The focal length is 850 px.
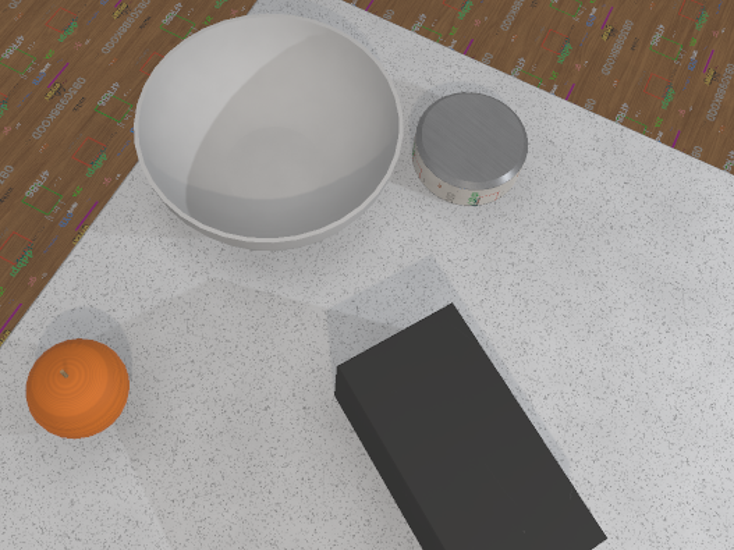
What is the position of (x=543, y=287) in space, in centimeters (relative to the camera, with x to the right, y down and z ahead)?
(13.0, 0.9, 62.6)

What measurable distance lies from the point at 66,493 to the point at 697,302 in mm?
458

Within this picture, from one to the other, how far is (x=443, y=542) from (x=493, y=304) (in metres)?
0.192

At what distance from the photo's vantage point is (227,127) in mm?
654

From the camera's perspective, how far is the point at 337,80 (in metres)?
0.644

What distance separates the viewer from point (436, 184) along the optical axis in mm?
631

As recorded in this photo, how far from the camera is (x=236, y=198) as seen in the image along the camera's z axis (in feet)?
2.082

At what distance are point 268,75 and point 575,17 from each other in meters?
1.398

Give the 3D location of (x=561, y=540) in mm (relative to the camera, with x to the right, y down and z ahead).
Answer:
(110, 150, 488)

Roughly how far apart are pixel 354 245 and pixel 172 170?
14.4cm

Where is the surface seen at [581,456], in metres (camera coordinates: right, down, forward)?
(0.145, 0.122, 0.582)

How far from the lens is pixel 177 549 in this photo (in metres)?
0.545

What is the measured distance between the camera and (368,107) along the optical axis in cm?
63.3

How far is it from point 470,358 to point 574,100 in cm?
138.1

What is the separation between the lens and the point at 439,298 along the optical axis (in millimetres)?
618

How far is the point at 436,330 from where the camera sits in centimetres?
53.1

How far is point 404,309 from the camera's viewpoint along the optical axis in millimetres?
614
